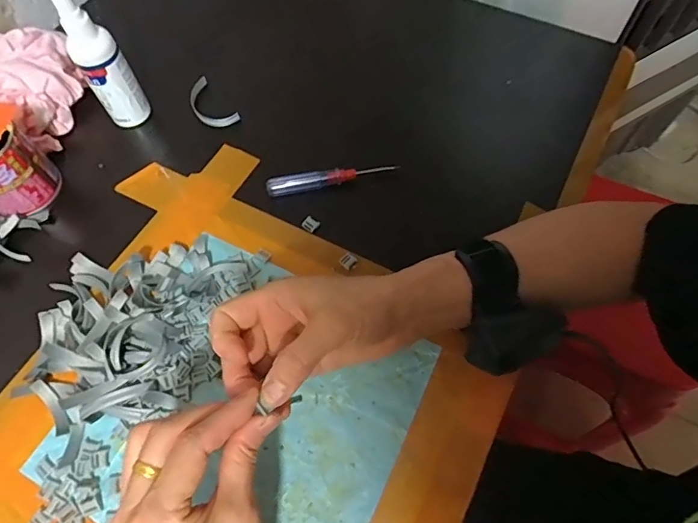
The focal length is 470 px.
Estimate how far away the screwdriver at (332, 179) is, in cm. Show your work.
Edge pixels: (266, 189), (397, 165)
Real size across the view ~ 12.4 cm
Size in pixels = sqrt((397 - 266)**2 + (189 - 165)**2) = 133 px
Distance from the camera = focal length * real size / size in pixels = 470 * 12.4 / 133 = 43.8 cm
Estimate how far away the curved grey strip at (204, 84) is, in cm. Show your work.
Edge pixels: (194, 83), (233, 125)
Real size across the view ~ 5.8 cm
Size in pixels = sqrt((233 - 194)**2 + (125 - 83)**2) = 57 px
Distance from the camera = focal length * real size / size in pixels = 470 * 5.8 / 57 = 47.8 cm
